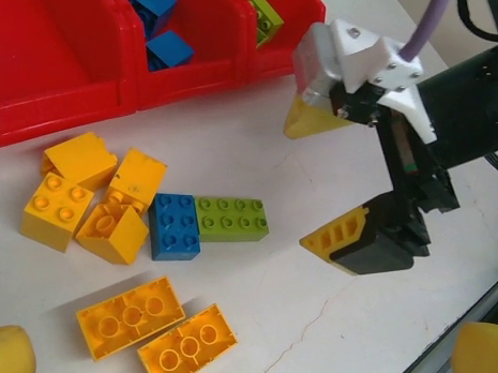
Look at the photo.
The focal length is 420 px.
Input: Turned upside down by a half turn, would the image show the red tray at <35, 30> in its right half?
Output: Yes
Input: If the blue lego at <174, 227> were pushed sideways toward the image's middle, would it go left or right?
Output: Right
